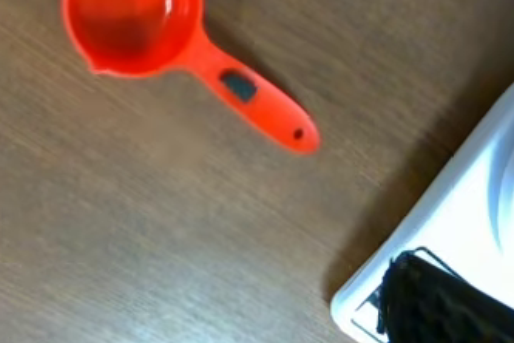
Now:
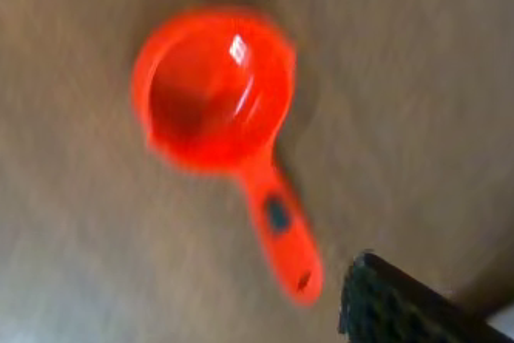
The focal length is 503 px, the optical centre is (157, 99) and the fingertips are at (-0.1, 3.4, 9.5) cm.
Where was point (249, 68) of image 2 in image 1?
out of view
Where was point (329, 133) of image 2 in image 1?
out of view
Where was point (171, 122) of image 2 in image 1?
[113, 48]
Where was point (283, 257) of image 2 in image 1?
[266, 119]
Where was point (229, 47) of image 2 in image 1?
out of view
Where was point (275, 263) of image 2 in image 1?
[262, 126]
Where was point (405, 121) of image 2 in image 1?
out of view
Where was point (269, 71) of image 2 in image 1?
out of view
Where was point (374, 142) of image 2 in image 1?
out of view
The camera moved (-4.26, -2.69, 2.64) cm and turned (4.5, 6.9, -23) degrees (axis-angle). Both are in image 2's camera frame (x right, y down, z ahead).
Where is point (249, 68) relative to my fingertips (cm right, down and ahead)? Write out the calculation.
Same point in image 1: out of view, so can't triangulate
Estimated depth ≈ 19.6 cm
Right of the camera = (x − centre x) × depth ÷ focal length = (249 − 157) × 19.6 ÷ 503 = 3.6 cm
Down from the camera = (y − centre y) × depth ÷ focal length = (68 − 99) × 19.6 ÷ 503 = -1.2 cm
From the fingertips = (right, down, depth) − fingertips = (3.6, -1.2, 19.6) − (-0.1, 3.4, 9.5) = (3.7, -4.6, 10.1) cm
Would closing now pinch that exact spot? no
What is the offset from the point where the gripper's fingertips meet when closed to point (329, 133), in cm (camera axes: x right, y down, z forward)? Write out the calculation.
Same point in image 1: out of view, so can't triangulate
Estimated depth ≈ 22.5 cm
Right of the camera = (x − centre x) × depth ÷ focal length = (329 − 157) × 22.5 ÷ 503 = 7.7 cm
Down from the camera = (y − centre y) × depth ÷ focal length = (133 − 99) × 22.5 ÷ 503 = 1.5 cm
From the fingertips = (right, down, depth) − fingertips = (7.7, 1.5, 22.5) − (-0.1, 3.4, 9.5) = (7.8, -1.9, 13.0) cm
Would closing now pinch that exact spot? no
